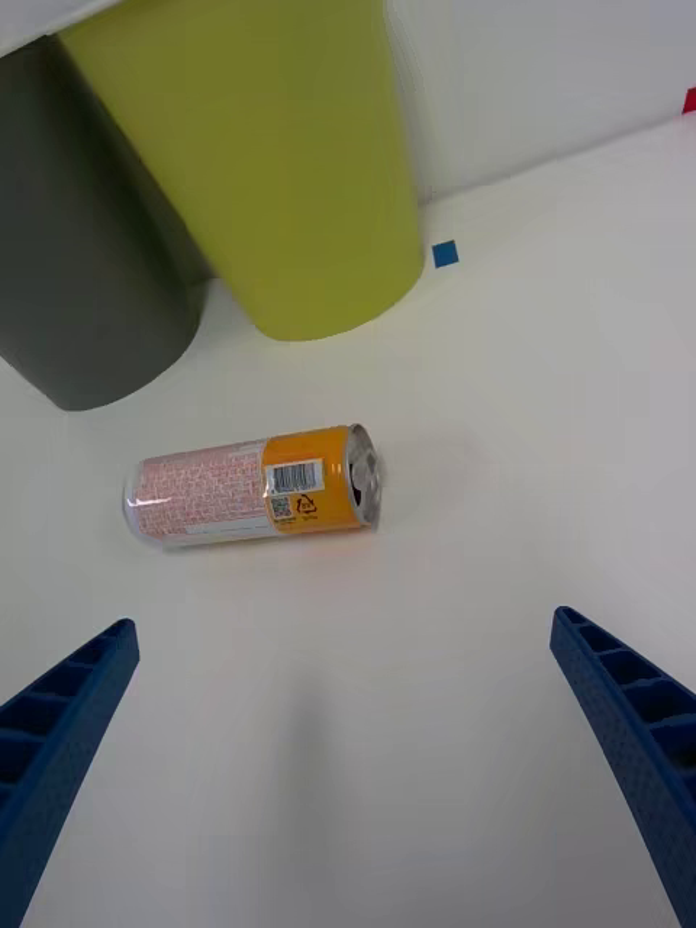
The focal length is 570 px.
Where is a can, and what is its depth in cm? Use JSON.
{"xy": [255, 487], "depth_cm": 28.3}
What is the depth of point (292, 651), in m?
0.267
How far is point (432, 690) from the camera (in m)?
0.233
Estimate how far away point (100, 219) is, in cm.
40.5
